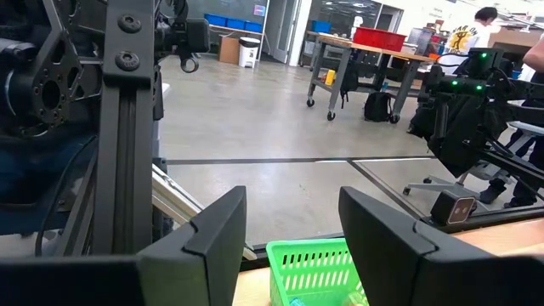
> How far am I from the green tray at (314, 271), measured at the fingertips, in cm?
about 21.0 cm
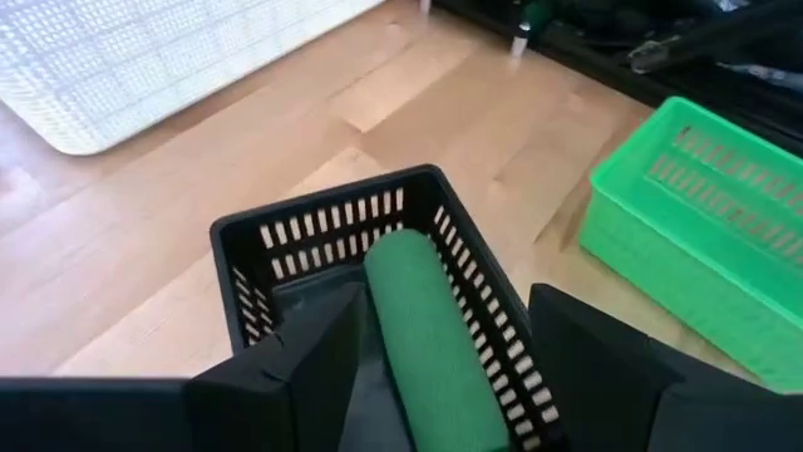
> How far am I from the tray at (270, 245), measured at the fingertips, in cm?
about 12.1 cm
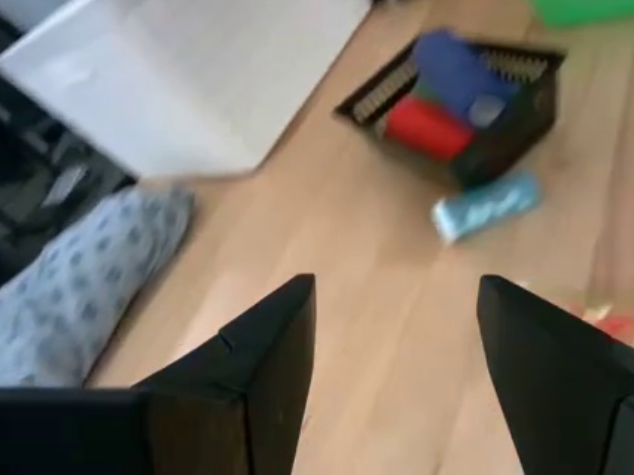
> How far am I from the red roll at (426, 127), measured at the fingertips, in cm?
about 25.1 cm
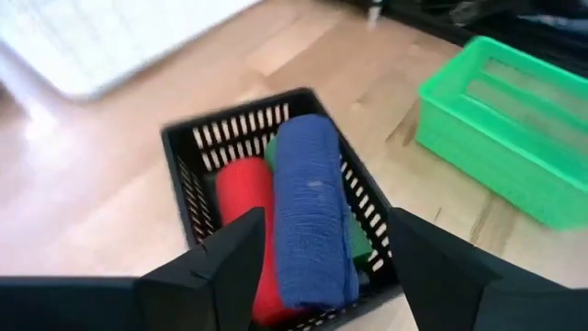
> How far am I from the blue roll at (309, 207), measured at the fingertips, in cm?
about 5.1 cm
